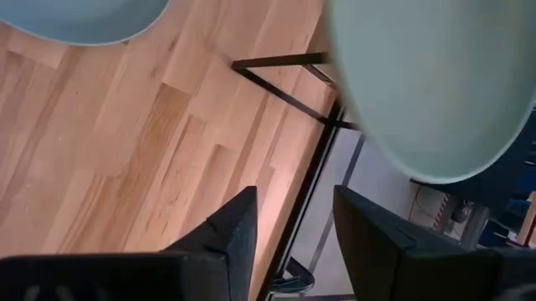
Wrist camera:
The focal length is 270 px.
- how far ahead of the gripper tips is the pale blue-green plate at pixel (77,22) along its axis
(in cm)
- about 17.8 centimetres
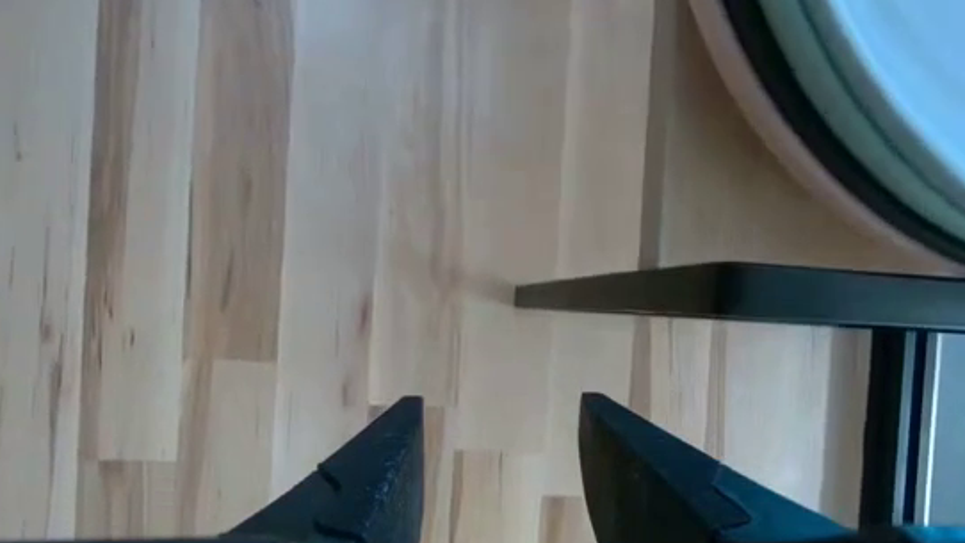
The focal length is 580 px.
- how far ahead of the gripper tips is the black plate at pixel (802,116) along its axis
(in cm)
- about 2.5 centimetres
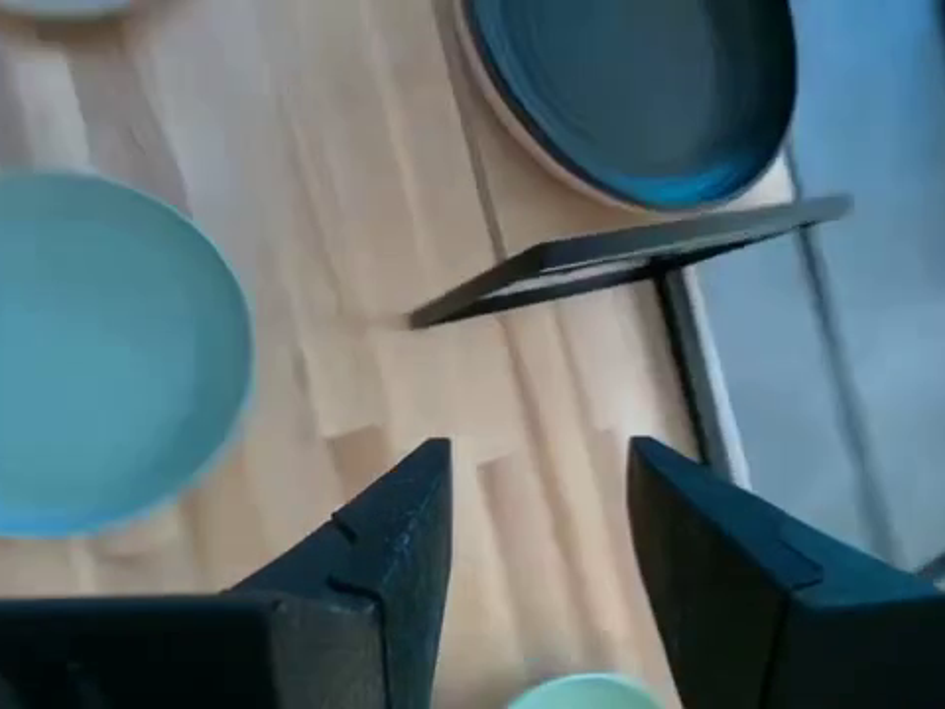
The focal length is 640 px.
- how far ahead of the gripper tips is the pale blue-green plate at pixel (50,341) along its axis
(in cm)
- about 21.9 centimetres
